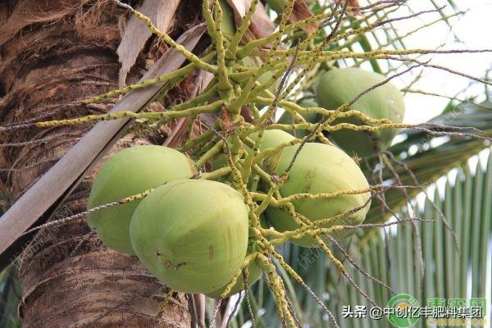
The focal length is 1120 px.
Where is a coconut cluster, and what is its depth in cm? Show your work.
Location: (211, 211)
Opposite edges: (90, 225), (366, 186)
Span in the image = √((366 - 90)² + (225 - 186)²) = 279 px
Actual span ≈ 46.0 cm
Depth = focal length × actual span / span in the image = 1120 × 46.0 / 279 = 184.7 cm
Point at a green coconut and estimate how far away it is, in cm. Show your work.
Location: (191, 234)
Opposite edges: (129, 231), (247, 236)
Span in the image = √((247 - 129)² + (236 - 231)²) = 118 px
Actual span ≈ 19.0 cm
Depth = focal length × actual span / span in the image = 1120 × 19.0 / 118 = 180.3 cm
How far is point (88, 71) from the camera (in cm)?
238.4
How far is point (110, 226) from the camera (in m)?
1.97
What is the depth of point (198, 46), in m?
2.27
